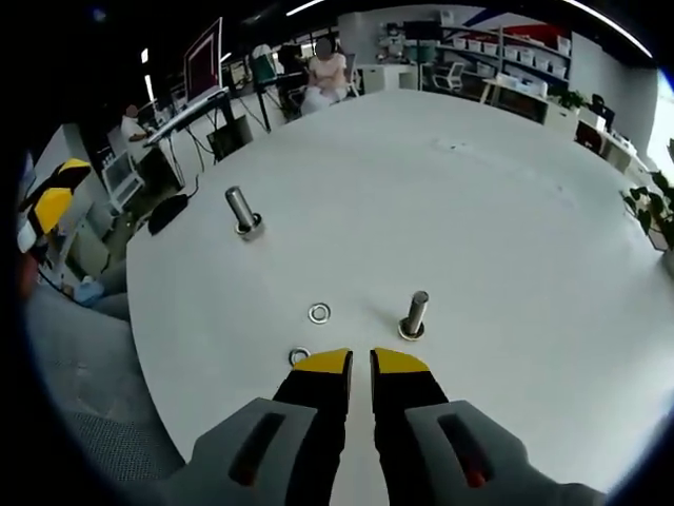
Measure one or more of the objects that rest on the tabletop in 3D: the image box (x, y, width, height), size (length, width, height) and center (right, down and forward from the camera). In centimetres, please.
silver metal bolt: [398, 291, 32, 49], [1.8, 1.1, 6.1], [5.0, 4.4, 13.4] cm

